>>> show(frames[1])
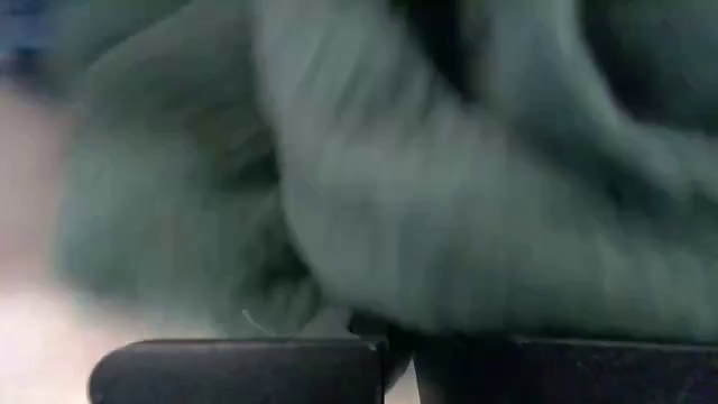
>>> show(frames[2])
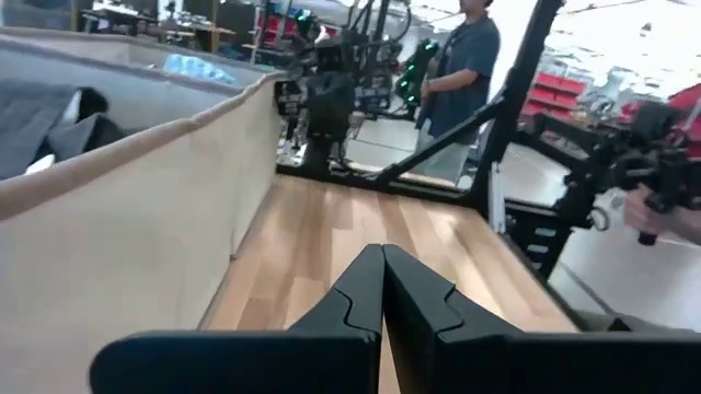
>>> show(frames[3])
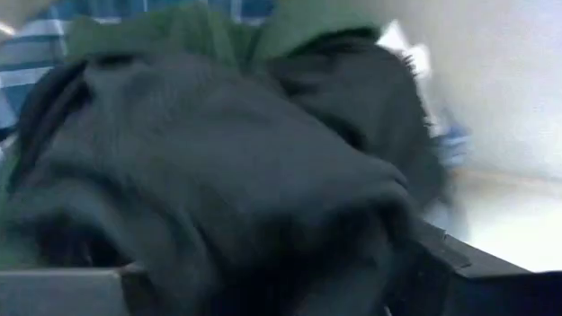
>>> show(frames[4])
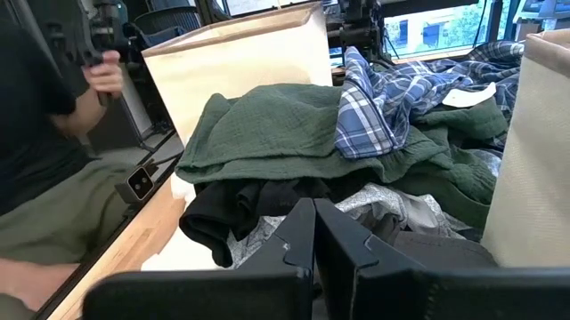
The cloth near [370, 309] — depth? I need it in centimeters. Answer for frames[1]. From where the picture was taken, the cloth near [370, 309] is about 7.0 centimetres away.
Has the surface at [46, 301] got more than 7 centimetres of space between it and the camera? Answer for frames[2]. yes
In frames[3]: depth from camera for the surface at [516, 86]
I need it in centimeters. The distance from the camera to the surface at [516, 86] is 33.9 centimetres.
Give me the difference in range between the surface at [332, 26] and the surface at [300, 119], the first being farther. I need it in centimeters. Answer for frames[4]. The depth offset of the surface at [332, 26] relative to the surface at [300, 119] is 40.4 centimetres.
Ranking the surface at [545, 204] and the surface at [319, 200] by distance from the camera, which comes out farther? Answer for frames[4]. When the surface at [545, 204] and the surface at [319, 200] are compared by camera distance, the farther is the surface at [545, 204].
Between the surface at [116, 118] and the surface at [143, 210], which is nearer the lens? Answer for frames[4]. Of the surface at [143, 210] and the surface at [116, 118], the shallower in depth is the surface at [143, 210].
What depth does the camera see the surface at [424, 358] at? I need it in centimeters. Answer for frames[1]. The depth of the surface at [424, 358] is 7.2 centimetres.
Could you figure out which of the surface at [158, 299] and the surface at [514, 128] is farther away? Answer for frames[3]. As for the surface at [158, 299] and the surface at [514, 128], the farther away is the surface at [514, 128].
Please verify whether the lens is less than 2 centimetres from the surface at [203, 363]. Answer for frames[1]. no
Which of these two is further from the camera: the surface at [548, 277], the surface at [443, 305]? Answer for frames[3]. Of the surface at [548, 277] and the surface at [443, 305], the one sitting further away is the surface at [443, 305].
